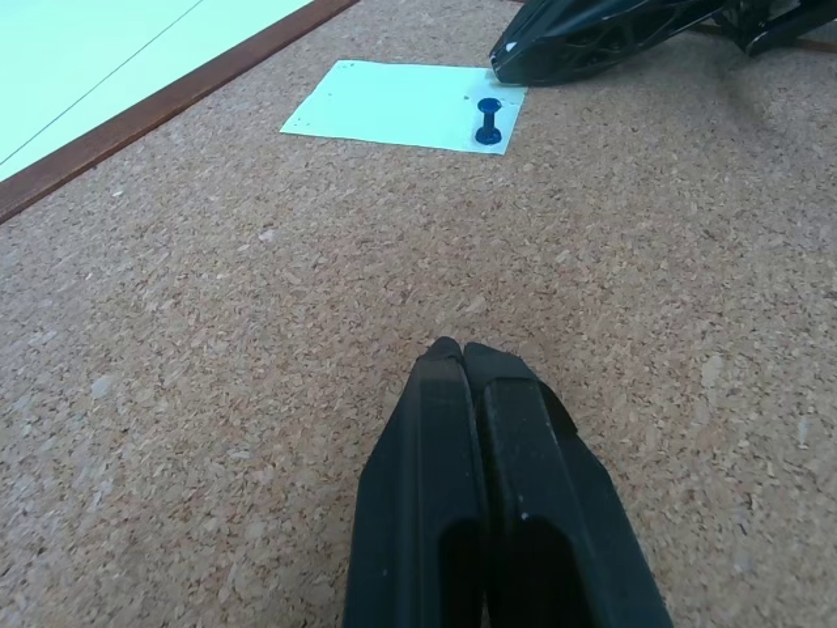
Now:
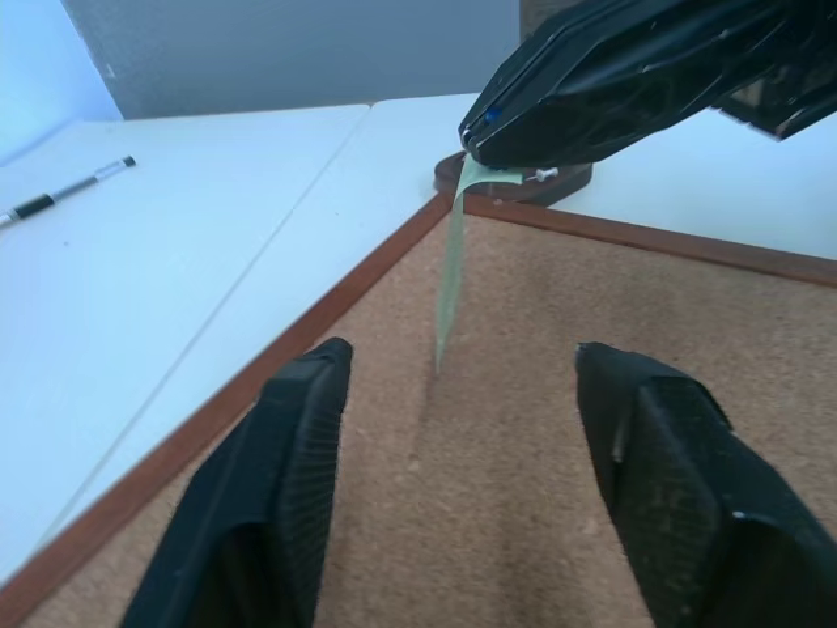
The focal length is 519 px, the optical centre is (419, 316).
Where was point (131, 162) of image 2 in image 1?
out of view
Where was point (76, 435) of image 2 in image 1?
out of view
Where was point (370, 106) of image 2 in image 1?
out of view
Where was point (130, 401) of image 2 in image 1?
out of view
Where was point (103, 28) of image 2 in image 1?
out of view
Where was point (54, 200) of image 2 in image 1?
out of view
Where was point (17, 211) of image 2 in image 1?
out of view
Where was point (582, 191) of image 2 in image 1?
out of view
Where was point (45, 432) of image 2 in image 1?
out of view
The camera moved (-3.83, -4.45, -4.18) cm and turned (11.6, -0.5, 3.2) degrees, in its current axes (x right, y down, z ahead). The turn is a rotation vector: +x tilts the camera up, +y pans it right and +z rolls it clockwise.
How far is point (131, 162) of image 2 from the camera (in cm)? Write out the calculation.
In image 1: out of view, so can't triangulate
Depth: about 48.5 cm
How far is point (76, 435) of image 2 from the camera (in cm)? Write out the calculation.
In image 1: out of view, so can't triangulate
Depth: about 23.0 cm
